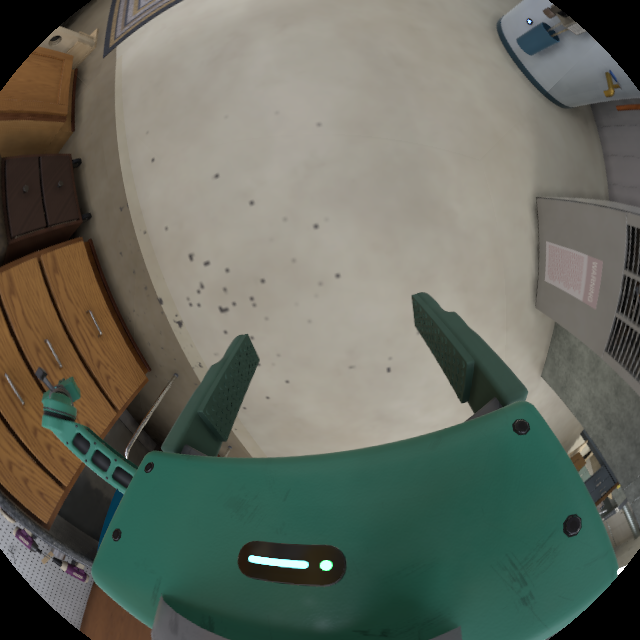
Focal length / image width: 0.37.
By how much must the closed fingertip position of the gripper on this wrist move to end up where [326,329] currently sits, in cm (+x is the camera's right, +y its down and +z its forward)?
(1.5, 2.5, 62.9)

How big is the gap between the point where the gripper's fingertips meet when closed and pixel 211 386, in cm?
7.7

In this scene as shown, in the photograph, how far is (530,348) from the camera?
0.783 metres

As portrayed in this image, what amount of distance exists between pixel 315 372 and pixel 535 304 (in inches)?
37.60

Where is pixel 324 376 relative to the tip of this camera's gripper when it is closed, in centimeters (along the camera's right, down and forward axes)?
(1.0, 20.3, 71.6)

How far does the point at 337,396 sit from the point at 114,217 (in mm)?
1133

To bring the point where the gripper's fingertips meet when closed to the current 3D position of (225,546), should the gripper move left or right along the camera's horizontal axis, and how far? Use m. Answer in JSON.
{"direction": "left", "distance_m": 0.024}

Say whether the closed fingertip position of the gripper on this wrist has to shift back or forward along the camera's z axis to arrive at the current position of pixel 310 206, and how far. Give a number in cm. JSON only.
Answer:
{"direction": "forward", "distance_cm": 46.3}

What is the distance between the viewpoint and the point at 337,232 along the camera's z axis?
0.639 m

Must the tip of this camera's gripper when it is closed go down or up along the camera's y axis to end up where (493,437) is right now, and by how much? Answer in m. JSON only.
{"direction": "down", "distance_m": 0.017}

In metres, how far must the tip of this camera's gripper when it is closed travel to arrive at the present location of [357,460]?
0.107

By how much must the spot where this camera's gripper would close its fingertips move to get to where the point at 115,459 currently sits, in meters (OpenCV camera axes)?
(-0.378, 0.247, 0.115)

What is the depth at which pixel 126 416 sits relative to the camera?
1057 mm

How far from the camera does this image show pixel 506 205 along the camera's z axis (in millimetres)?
549

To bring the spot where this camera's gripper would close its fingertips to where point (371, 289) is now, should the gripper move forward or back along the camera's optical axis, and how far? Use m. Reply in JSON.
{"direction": "forward", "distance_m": 0.563}

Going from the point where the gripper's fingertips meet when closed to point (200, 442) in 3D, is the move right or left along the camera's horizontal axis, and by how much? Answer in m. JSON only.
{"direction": "left", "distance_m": 0.057}

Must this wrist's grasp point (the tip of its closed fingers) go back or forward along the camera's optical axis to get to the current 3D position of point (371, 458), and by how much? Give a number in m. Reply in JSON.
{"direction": "back", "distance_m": 0.105}

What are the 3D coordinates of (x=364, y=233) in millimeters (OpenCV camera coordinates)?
(127, -246, 636)

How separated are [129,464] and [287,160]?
828 millimetres

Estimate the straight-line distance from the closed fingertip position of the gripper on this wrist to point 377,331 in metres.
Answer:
0.653
